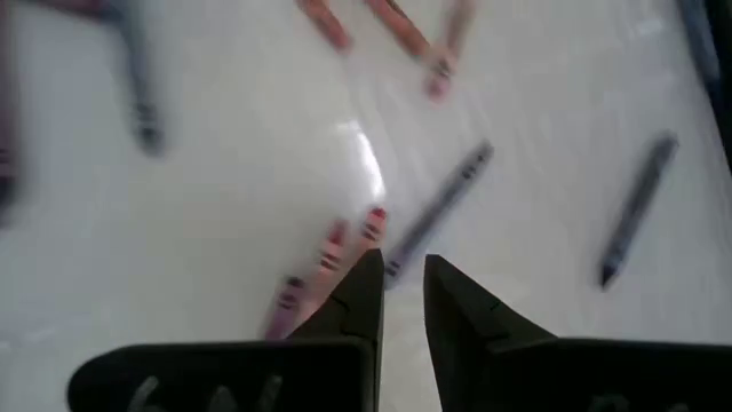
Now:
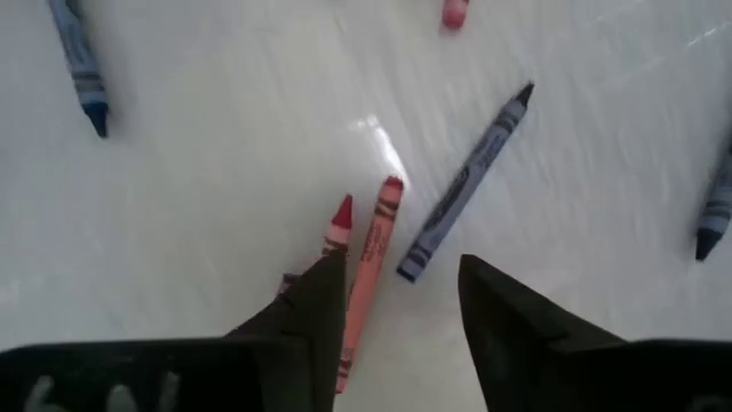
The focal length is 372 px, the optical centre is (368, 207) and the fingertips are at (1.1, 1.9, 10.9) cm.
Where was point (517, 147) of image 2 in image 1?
[476, 192]
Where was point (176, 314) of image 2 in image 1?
[197, 306]
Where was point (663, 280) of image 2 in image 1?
[576, 303]
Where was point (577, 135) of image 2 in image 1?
[522, 188]
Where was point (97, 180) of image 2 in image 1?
[142, 187]
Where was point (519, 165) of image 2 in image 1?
[477, 206]
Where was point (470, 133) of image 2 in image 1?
[440, 178]
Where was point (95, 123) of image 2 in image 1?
[146, 143]
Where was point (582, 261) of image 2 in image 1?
[517, 284]
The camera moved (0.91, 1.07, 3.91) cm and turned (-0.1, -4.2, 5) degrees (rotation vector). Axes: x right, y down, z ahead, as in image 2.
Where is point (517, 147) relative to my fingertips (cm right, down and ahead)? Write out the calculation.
Match in image 1: (476, 192)
Lens distortion: small
With the camera's turn undone = (476, 192) rotated by (0.1, 4.2, -5) degrees = (504, 180)
Shift in y = 180 - 147 = 33 px
Pixels from centre = 180 - 207 = -27 px
Depth = (focal length · move down - pixels from centre · move ahead) / shift = (372 · 1.07 - (-27) · 3.91) / 33 = (398.04 - (-105.57)) / 33 = 503.61 / 33 = 15.3 cm
Right of the camera = (x - centre x) · depth / focal length = (517 - 368) · 15.3 / 372 = 6.1 cm
Down from the camera = (y - centre y) · depth / focal length = (147 - 207) · 15.3 / 372 = -2.5 cm
From the fingertips = (right, down, depth) - fingertips = (6.1, -2.5, 15.3) - (1.1, 1.9, 10.9) = (5.0, -4.4, 4.4) cm
Is that point where the fingertips would close? no
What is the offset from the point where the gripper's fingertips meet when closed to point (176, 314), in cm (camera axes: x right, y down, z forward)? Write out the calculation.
Match in image 1: (197, 306)
Lens distortion: small
With the camera's turn undone = (197, 306) rotated by (0.1, 4.2, -5) degrees = (238, 315)
Shift in x = 238 - 176 = 62 px
Pixels from centre = 238 - 368 = -130 px
Depth = (focal length · move right - pixels from centre · move ahead) / shift = (372 · 0.91 - (-130) · 3.91) / 62 = (338.52 - (-508.3)) / 62 = 846.82 / 62 = 13.7 cm
Right of the camera = (x - centre x) · depth / focal length = (176 - 368) · 13.7 / 372 = -7.1 cm
Down from the camera = (y - centre y) · depth / focal length = (314 - 207) · 13.7 / 372 = 3.9 cm
From the fingertips = (right, down, depth) - fingertips = (-7.1, 3.9, 13.7) - (1.1, 1.9, 10.9) = (-8.2, 2.0, 2.8) cm
Is that point where the fingertips would close? no
